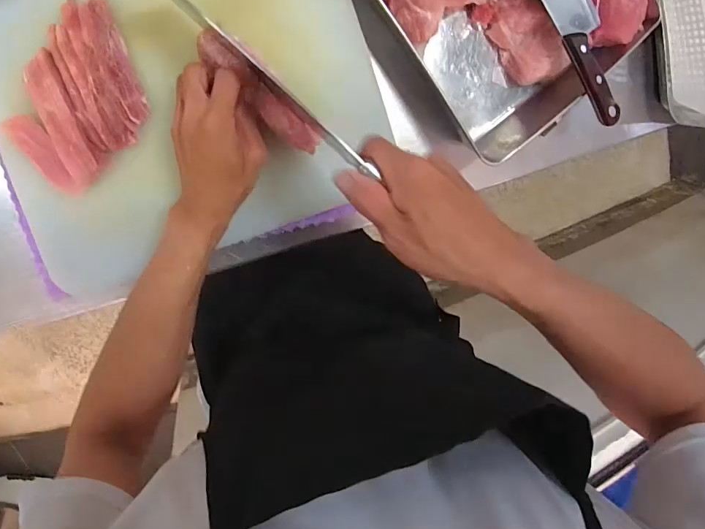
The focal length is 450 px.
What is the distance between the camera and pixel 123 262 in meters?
0.422

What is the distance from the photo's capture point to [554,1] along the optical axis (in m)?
0.411

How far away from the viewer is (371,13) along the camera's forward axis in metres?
0.436

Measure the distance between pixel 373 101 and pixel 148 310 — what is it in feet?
0.956

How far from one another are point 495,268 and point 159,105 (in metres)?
0.331

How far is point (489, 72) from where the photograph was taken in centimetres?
48.3

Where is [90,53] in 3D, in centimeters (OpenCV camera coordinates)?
(-23.6, -19.1, 32.5)

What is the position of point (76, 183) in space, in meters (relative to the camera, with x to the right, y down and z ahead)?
(-0.263, -0.074, 0.366)

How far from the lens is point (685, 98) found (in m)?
0.563

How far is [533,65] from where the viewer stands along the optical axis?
0.457 metres

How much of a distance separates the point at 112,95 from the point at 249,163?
0.489 ft

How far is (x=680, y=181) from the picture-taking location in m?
1.755

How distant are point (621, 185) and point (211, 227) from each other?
189.5 cm

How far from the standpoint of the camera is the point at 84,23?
1.025ft

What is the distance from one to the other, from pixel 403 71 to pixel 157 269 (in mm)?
333

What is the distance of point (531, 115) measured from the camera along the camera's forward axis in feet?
1.660

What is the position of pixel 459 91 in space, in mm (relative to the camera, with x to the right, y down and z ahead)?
(128, -194, 479)
